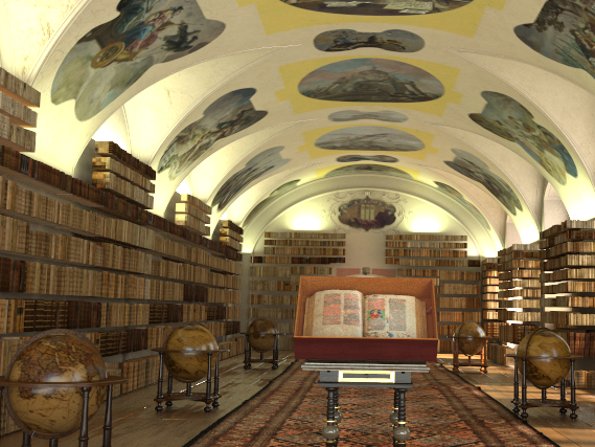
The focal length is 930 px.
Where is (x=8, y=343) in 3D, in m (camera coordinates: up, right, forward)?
(-1.67, -4.01, 13.31)

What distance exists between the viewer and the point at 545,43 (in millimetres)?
17084

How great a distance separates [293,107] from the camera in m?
25.6

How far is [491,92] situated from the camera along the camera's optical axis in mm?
21853

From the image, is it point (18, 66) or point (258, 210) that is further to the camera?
point (258, 210)

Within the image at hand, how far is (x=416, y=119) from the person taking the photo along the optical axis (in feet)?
90.5

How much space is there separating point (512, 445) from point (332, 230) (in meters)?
28.0

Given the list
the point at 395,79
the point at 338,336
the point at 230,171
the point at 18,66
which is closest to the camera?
the point at 338,336

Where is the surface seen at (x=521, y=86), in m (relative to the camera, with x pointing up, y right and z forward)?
(3.08, 5.04, 20.49)

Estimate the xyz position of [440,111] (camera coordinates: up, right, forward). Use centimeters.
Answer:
(313, 401, 2567)

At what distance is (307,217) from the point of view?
39558 mm

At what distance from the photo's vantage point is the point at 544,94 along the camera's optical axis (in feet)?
67.5

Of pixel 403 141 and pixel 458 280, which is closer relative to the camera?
pixel 403 141

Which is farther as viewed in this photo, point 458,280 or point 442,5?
point 458,280

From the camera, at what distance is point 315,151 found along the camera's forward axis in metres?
33.0

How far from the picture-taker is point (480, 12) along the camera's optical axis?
55.6ft

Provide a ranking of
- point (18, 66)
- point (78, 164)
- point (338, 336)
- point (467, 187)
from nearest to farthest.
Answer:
point (338, 336) < point (18, 66) < point (78, 164) < point (467, 187)

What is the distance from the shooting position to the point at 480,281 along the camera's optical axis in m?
38.7

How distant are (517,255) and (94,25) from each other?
58.9 ft

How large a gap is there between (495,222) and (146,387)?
68.6 ft

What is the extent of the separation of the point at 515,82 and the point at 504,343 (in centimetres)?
1853

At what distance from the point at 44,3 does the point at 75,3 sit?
18.1 inches

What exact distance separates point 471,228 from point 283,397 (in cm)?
2293
